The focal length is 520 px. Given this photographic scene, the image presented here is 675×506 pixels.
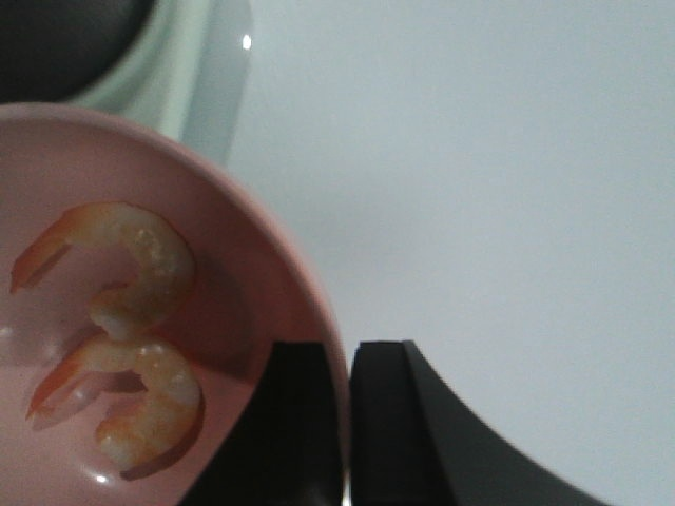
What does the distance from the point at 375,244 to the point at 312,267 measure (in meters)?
0.041

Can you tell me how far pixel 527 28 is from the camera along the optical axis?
34.3cm

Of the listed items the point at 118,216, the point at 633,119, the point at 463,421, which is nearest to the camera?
the point at 463,421

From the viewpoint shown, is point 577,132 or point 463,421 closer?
point 463,421

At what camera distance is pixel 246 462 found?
8.1 centimetres

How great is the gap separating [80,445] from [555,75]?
13.04 inches

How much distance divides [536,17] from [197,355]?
1.015 ft

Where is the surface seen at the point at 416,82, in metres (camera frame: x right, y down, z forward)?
(0.052, -0.100, 0.331)

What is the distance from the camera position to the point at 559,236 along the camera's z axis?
322mm

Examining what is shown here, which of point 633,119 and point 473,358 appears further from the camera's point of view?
point 633,119

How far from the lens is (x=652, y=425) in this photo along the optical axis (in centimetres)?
30.6

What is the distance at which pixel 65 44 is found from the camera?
24.5cm

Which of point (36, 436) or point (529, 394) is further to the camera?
point (529, 394)

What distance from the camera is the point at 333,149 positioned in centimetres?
32.0

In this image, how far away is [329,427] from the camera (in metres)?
0.091

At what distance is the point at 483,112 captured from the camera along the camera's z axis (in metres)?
0.332

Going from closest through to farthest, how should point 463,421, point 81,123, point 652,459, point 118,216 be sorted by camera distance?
point 463,421 < point 81,123 < point 118,216 < point 652,459

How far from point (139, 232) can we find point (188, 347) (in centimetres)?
4.3

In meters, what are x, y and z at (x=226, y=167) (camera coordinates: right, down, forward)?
(-0.065, -0.044, 0.313)

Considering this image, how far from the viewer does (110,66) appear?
24.5 centimetres

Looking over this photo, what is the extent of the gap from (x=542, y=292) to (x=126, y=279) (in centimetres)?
24.4

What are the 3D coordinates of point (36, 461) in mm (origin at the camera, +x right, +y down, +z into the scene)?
(-91, 68, 160)

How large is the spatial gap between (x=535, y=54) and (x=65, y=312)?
0.313 meters
